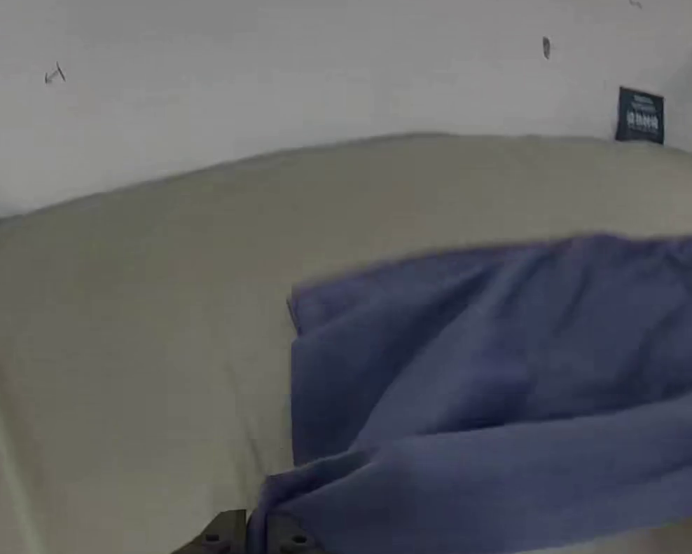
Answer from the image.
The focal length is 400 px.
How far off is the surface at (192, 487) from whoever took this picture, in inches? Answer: About 7 inches.
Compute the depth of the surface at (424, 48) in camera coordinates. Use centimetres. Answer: Close to 69 centimetres.
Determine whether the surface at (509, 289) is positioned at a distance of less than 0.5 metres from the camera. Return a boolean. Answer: true
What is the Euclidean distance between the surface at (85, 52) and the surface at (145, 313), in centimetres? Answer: 62 centimetres or so.
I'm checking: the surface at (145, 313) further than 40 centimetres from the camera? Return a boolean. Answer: false
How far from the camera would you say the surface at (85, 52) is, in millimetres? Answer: 578 millimetres.
